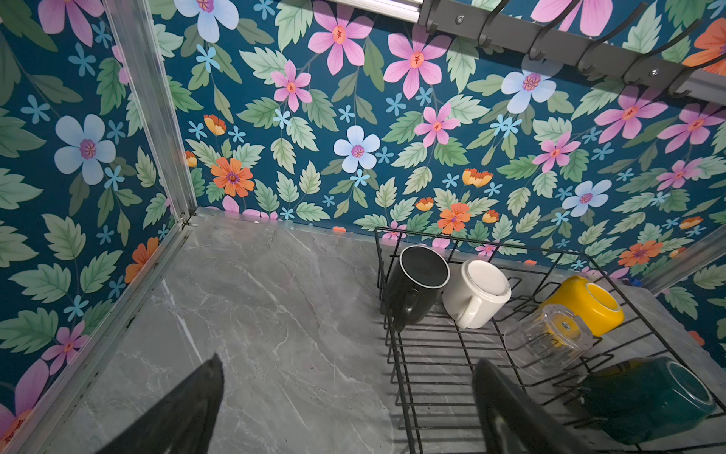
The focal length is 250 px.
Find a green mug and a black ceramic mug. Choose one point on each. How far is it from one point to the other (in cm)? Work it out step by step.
Green mug: at (646, 398), depth ≈ 32.1 cm
Black ceramic mug: at (419, 275), depth ≈ 37.4 cm
Offset across the image ≈ 30.6 cm
Depth offset = 37.4 - 32.1 = 5.3 cm
Straight-line distance = √(offset across the image² + depth offset²) = √(30.6² + 5.3²) = 31.1 cm
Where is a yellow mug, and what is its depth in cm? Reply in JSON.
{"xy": [580, 295], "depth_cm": 40.8}
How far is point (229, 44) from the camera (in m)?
0.39
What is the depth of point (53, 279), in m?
0.33
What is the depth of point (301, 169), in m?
0.52
